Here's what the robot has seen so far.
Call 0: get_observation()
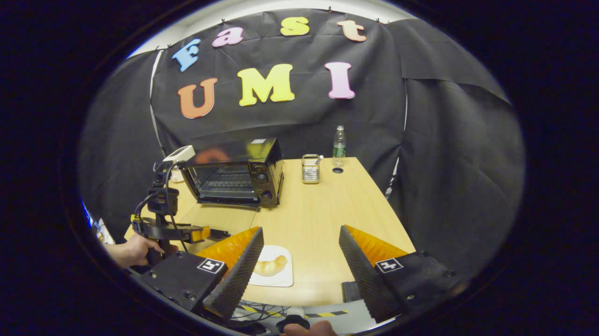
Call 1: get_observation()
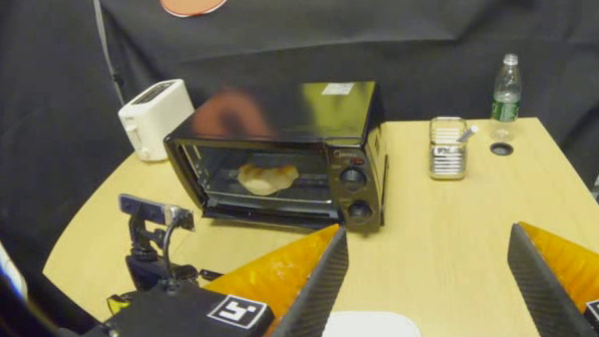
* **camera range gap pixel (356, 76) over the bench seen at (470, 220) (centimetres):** 42.4
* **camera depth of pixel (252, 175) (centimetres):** 58.5
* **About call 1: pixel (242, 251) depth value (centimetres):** 54.3
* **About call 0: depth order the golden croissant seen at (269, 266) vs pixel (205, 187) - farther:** pixel (205, 187)
